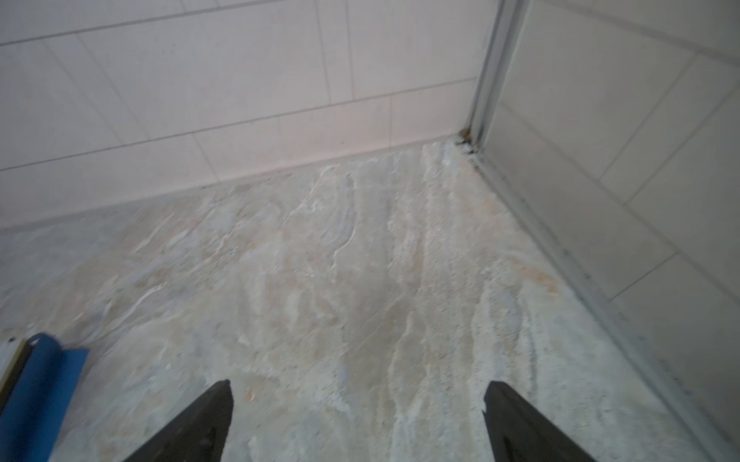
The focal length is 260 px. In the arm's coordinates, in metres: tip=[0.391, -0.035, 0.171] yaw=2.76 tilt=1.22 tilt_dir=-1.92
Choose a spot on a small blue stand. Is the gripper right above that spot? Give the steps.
Small blue stand: at (50, 371)
Going straight down, the gripper lands at: (367, 458)
Offset right in the image ≈ -0.310 m
Offset up in the image ≈ 0.065 m
Image right, in the arm's axes = (cos(yaw), sin(yaw)) = (cos(2.76), sin(2.76)) = (-0.928, 0.372)
Image up, in the arm's axes = (-sin(yaw), cos(yaw)) = (-0.372, -0.928)
Move = offset right * image right + offset up * image up = -0.310 * (-0.928, 0.372) + 0.065 * (-0.372, -0.928) = (0.264, -0.176) m
Target = tip + move = (0.391, -0.035) + (0.264, -0.176) = (0.655, -0.211) m
Length of the move = sqrt(0.264^2 + (-0.176)^2) = 0.317 m
Lined up (within 0.02 m)? 0.317 >= 0.02, so no
